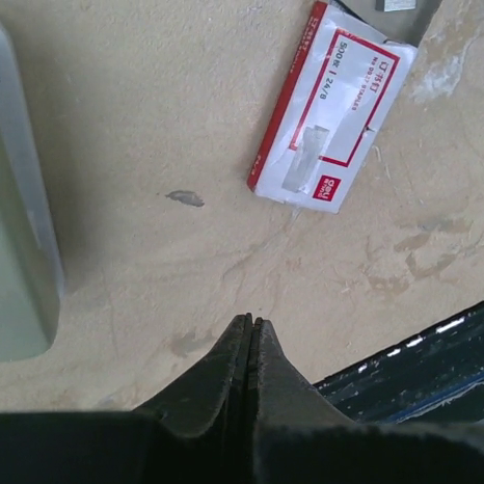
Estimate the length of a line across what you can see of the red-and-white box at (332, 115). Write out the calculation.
True size ≈ 3.9 cm
Opposite edges: (280, 95), (376, 132)
Size in the image = √((376 − 280)² + (132 − 95)²) = 103 px
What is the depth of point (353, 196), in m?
0.196
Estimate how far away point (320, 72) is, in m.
0.150
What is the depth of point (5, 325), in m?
0.137
